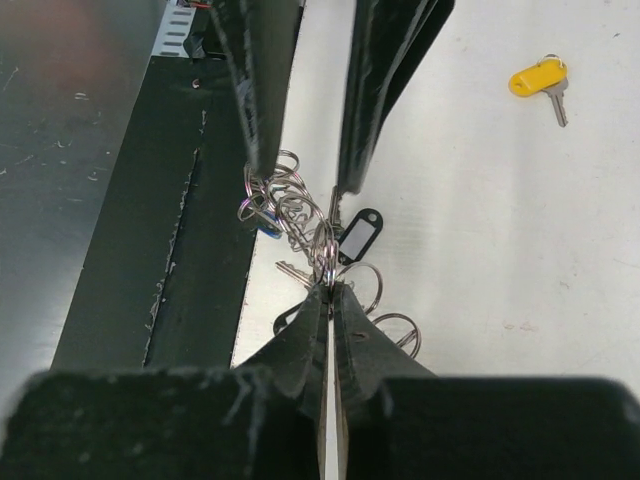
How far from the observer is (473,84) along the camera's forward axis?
35.5 centimetres

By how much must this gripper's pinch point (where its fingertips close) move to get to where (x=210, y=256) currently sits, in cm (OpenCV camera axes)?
(-8.7, -0.7, 18.1)

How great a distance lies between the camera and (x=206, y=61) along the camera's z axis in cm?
38.3

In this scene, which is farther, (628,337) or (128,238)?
(128,238)

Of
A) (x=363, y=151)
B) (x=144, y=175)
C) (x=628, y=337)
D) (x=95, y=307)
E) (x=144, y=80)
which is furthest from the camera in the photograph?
(x=144, y=80)

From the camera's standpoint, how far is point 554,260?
1.008 feet

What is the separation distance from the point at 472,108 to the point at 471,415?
0.359m

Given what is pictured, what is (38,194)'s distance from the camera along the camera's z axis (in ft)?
1.173

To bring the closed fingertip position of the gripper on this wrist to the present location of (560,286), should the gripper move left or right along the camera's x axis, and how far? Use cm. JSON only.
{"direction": "right", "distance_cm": 16.8}

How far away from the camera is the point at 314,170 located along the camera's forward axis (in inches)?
13.50

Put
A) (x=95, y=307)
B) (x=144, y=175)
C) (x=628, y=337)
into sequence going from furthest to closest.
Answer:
(x=144, y=175) → (x=95, y=307) → (x=628, y=337)

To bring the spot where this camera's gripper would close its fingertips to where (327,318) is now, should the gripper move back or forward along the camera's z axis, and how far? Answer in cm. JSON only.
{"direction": "back", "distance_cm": 3.5}

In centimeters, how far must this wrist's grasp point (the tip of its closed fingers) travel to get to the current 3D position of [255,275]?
18.1

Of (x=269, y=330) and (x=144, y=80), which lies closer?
(x=269, y=330)

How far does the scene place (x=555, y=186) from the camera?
1.063 ft

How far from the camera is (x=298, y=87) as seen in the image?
0.366 m

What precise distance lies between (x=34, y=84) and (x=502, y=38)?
413 millimetres

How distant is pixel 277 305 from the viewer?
0.314 meters

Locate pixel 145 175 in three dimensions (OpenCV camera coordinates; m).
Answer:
(-0.141, -0.052, 0.354)

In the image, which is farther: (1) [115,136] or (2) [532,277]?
(1) [115,136]

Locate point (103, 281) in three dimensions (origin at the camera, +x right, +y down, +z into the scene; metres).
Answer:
(-0.164, 0.032, 0.331)

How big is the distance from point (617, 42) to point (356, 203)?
269 mm

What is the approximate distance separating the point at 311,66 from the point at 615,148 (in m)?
0.255

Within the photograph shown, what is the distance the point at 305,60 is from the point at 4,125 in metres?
0.266

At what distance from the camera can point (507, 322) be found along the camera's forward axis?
0.976 ft

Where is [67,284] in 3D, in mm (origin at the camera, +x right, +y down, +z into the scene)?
(-192, 34, 333)

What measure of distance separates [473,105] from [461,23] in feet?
0.275
